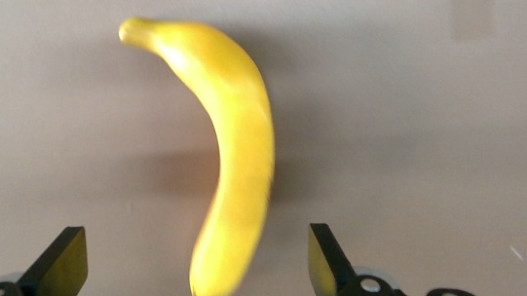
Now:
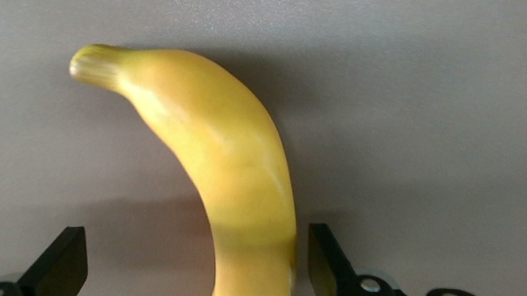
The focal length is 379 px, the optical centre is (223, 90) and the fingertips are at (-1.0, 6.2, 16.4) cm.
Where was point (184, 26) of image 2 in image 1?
[198, 6]
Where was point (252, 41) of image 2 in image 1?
[246, 18]
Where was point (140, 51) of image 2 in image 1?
[169, 22]
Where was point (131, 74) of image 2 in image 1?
[164, 39]
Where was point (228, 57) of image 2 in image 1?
[230, 30]
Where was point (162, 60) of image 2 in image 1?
[185, 30]
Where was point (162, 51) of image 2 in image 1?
[185, 23]
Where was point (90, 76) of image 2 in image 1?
[134, 40]
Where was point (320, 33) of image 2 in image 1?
[294, 13]
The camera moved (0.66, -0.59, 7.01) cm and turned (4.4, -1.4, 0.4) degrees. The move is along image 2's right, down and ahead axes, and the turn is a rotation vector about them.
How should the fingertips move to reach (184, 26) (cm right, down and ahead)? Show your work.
Match in image 1: (198, 6)
Lens distortion: small
Corrected for the turn = (198, 6) rotated by (-4.4, 1.4, -0.4) degrees = (207, 36)
Parallax in x = 207 - 184 = 23 px
Pixels from centre = 207 - 223 = -16 px
Depth = (focal length * move right - pixels from centre * move ahead) / parallax = (379 * 0.66 - (-16) * 7.01) / 23 = (250.14 - (-112.16)) / 23 = 362.3 / 23 = 15.8 cm
Right of the camera = (x - centre x) * depth / focal length = (184 - 223) * 15.8 / 379 = -1.6 cm
Down from the camera = (y - centre y) * depth / focal length = (26 - 90) * 15.8 / 379 = -2.7 cm
Offset = (right, down, depth) - fingertips = (-1.6, -2.7, 15.8) - (-1.0, 6.2, 16.4) = (-0.6, -8.9, -0.6) cm
Between the fingers? no
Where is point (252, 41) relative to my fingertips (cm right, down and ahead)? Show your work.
Match in image 1: (246, 18)
Lens distortion: small
Corrected for the turn = (246, 18) rotated by (-4.4, 1.4, -0.4) degrees = (255, 47)
Parallax in y = 47 - 41 = 6 px, too small to triangulate
Depth ~ 16.0 cm
Right of the camera = (x - centre x) * depth / focal length = (252 - 223) * 16.0 / 379 = 1.2 cm
Down from the camera = (y - centre y) * depth / focal length = (41 - 90) * 16.0 / 379 = -2.1 cm
Offset = (right, down, depth) - fingertips = (1.2, -2.1, 16.0) - (-1.0, 6.2, 16.4) = (2.2, -8.3, -0.4) cm
Between the fingers? no
